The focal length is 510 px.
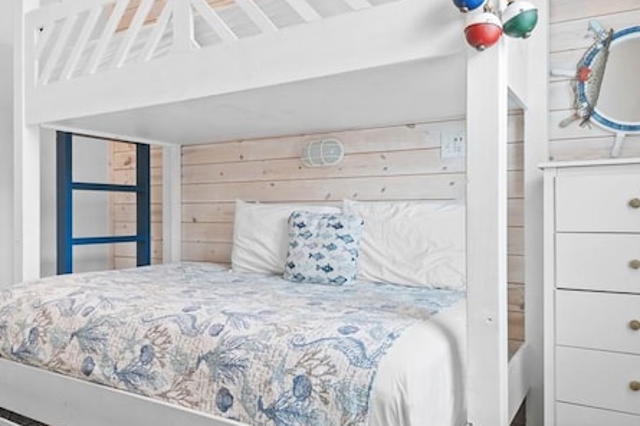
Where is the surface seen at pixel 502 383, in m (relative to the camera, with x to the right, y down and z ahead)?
(0.42, 0.39, 1.21)

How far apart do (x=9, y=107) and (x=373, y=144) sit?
2011 millimetres

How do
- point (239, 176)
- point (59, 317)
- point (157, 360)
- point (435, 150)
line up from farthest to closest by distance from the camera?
point (239, 176) > point (435, 150) > point (59, 317) > point (157, 360)

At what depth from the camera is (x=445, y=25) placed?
1270mm

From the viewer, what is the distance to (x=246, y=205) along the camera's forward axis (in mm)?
2651

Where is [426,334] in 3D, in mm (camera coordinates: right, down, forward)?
(252, 291, 1238)

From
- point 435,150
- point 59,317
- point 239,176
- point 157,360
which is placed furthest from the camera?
point 239,176

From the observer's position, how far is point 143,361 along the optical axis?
137 cm

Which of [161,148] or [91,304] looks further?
[161,148]

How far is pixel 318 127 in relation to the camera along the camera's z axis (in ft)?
7.94

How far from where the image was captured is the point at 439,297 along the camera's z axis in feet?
5.81

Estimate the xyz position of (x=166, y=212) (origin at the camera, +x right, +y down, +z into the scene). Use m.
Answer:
(-0.94, 0.00, 3.06)

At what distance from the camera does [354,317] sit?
133cm

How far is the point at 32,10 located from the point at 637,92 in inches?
95.9

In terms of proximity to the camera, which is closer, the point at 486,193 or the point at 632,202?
the point at 486,193

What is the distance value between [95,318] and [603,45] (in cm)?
200

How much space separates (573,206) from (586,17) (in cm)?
80

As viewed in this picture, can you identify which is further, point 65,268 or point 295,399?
point 65,268

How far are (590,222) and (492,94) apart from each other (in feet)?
2.22

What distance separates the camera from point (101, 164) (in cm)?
328

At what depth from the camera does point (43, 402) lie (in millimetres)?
1557

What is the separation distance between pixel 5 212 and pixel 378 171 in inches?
80.7

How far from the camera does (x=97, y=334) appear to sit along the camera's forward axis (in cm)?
148
